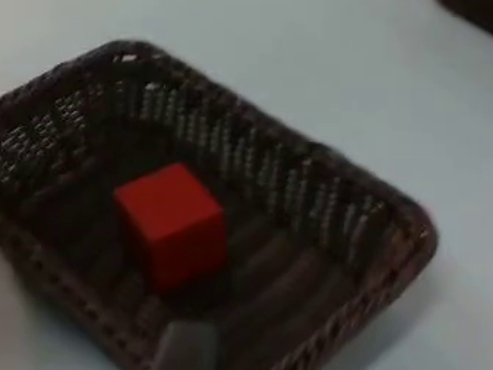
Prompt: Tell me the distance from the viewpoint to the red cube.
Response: 0.516 m

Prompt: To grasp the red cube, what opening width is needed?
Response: 0.054 m

